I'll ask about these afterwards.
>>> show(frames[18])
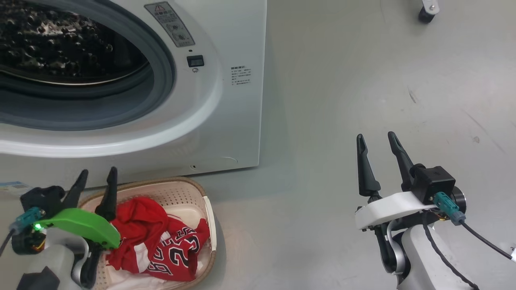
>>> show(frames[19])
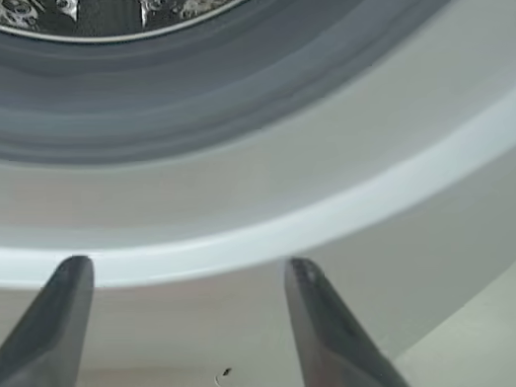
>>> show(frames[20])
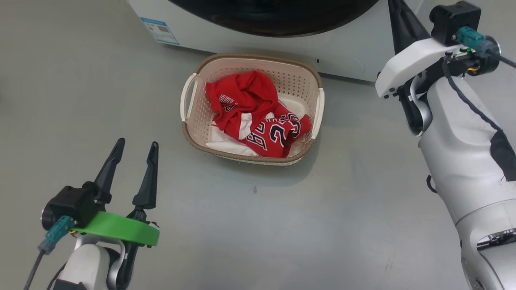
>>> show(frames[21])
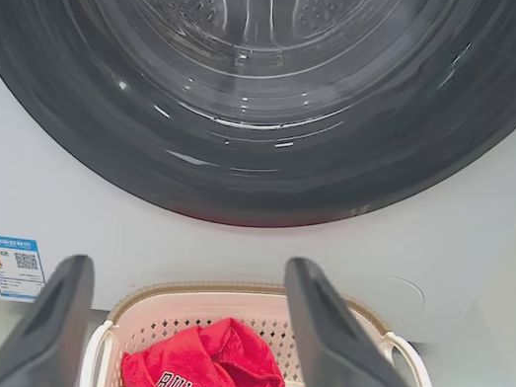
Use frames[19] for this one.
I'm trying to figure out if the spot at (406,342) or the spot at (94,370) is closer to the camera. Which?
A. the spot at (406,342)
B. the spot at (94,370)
B
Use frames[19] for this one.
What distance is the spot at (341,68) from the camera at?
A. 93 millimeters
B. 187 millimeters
B
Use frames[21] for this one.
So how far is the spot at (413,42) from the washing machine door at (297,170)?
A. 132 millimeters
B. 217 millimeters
A
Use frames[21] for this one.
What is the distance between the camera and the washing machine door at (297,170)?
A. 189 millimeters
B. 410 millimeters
B
